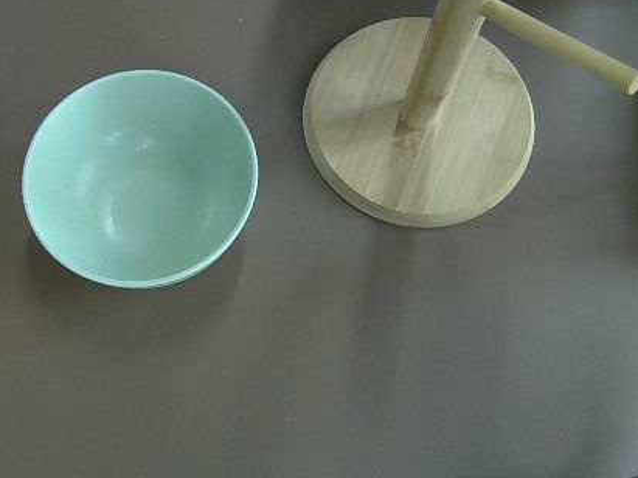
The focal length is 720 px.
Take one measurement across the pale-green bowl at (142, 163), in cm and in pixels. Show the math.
Real span ~ 13.2 cm
Opposite edges: (24, 178), (256, 178)
Span in pixels = 256 - 24 = 232 px
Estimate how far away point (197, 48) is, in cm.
50.1
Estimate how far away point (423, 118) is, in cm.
45.0
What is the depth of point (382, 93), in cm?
47.3
